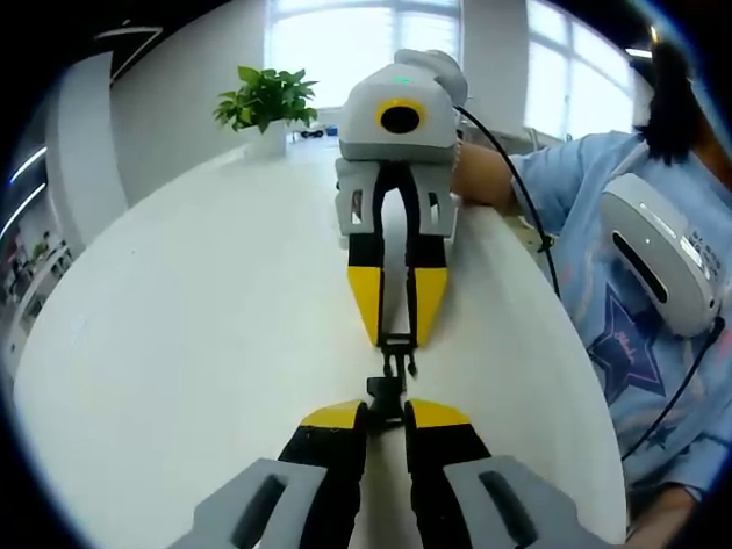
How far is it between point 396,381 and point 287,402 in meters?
0.058

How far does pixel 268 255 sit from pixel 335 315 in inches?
4.30

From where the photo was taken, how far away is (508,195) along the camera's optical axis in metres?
0.284

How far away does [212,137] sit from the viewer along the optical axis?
977 millimetres

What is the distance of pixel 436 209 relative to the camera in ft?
0.449

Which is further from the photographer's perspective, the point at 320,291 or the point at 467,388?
the point at 320,291

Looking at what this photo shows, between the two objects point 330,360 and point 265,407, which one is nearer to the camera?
point 265,407

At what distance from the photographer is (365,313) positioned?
13.2cm

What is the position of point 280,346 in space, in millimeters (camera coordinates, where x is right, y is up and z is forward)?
(-53, -44, 141)

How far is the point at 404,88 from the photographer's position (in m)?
0.103

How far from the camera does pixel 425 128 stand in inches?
4.44

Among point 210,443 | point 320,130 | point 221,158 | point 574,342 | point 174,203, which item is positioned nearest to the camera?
point 210,443

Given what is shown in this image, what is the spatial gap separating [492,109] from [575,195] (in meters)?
1.596

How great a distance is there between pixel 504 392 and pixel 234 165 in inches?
35.61

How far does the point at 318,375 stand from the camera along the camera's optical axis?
0.125 meters

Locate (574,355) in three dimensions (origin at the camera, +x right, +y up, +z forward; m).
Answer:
(0.145, -0.055, 0.118)

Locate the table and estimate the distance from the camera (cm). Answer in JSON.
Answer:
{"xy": [193, 332], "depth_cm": 15.1}

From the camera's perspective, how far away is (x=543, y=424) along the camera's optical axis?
0.087 metres
